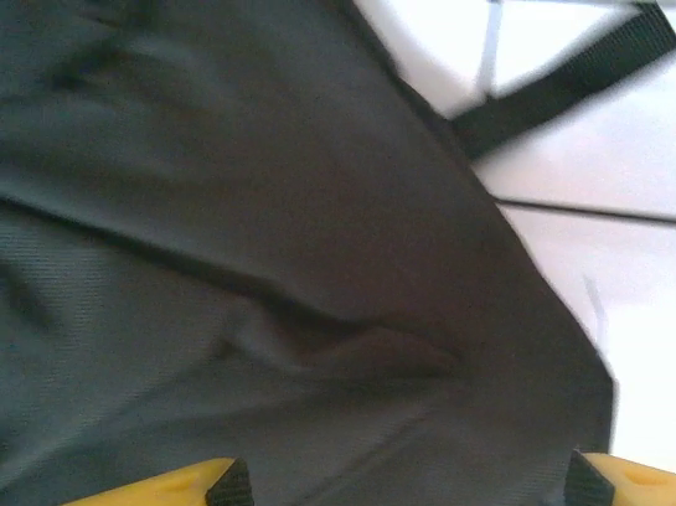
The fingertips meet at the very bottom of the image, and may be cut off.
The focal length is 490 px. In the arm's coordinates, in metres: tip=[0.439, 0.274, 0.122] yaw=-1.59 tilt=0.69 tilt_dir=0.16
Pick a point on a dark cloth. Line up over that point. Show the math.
Dark cloth: pixel (285, 310)
Going straight down, the gripper lands at: (443, 445)
Gap right in the picture ≈ -0.057 m
Gap up in the picture ≈ 0.051 m
Picture right, in the arm's axes = (cos(yaw), sin(yaw)) = (cos(-1.59), sin(-1.59)) = (-0.019, -1.000)
Picture up, in the arm's axes = (-sin(yaw), cos(yaw)) = (1.000, -0.019)
Move = gap right × picture right + gap up × picture up = -0.057 × (-0.019, -1.000) + 0.051 × (1.000, -0.019) = (0.052, 0.056) m
Target = tip + move = (0.439, 0.274) + (0.052, 0.056) = (0.491, 0.330) m
Distance to move = √(0.052² + 0.056²) = 0.076 m
Lined up before the move (within 0.02 m)? 0.076 ≥ 0.02, so no
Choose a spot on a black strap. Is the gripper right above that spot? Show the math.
Black strap: pixel (564, 81)
Going straight down, the gripper lands at: (443, 445)
Gap right in the picture ≈ 0.058 m
Gap up in the picture ≈ 0.151 m
Picture right, in the arm's axes = (cos(yaw), sin(yaw)) = (cos(-1.59), sin(-1.59)) = (-0.019, -1.000)
Picture up, in the arm's axes = (-sin(yaw), cos(yaw)) = (1.000, -0.019)
Move = gap right × picture right + gap up × picture up = 0.058 × (-0.019, -1.000) + 0.151 × (1.000, -0.019) = (0.150, -0.061) m
Target = tip + move = (0.439, 0.274) + (0.150, -0.061) = (0.589, 0.213) m
Distance to move = √(0.150² + (-0.061)²) = 0.162 m
Lined up (within 0.02 m)? 0.162 ≥ 0.02, so no
